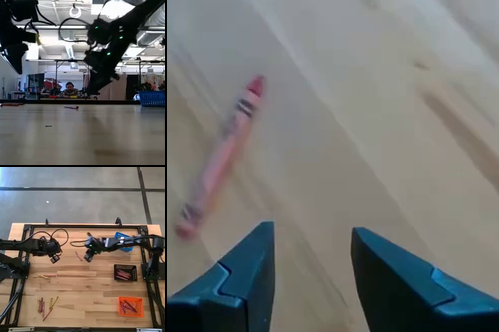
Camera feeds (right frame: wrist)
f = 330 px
**Give an estimate of the overall length of the thin pink wax crayon located at column 220, row 155.**
It measures roughly 96 mm.

**I'm about to grab the thin pink wax crayon located at column 220, row 155. How wide is it?**
About 14 mm, judging by the image.

**How far from the camera would you say the thin pink wax crayon located at column 220, row 155 is?**
It's 172 mm away.

